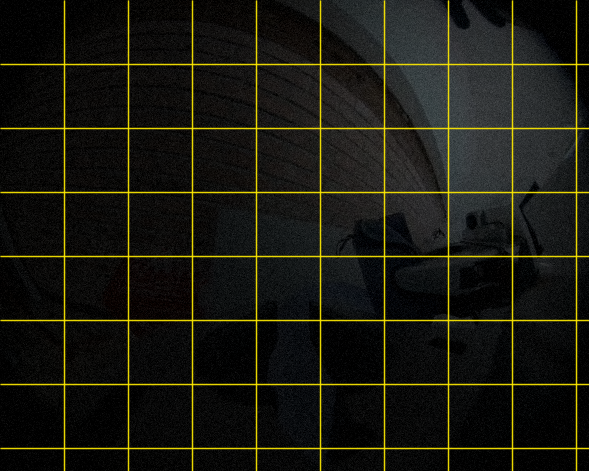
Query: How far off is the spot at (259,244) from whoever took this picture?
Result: 12.2in
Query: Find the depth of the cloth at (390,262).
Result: 4.8in
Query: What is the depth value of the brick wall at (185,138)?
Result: 10.4in
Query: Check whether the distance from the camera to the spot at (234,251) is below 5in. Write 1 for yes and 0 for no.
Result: 0
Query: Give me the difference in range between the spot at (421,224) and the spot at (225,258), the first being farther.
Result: 40.4in
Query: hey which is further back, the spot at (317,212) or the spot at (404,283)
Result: the spot at (317,212)
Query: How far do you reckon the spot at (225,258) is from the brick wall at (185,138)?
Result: 13.5in
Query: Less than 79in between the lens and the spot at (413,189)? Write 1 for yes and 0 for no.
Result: 1
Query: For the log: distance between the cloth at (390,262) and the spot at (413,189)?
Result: 44.7in
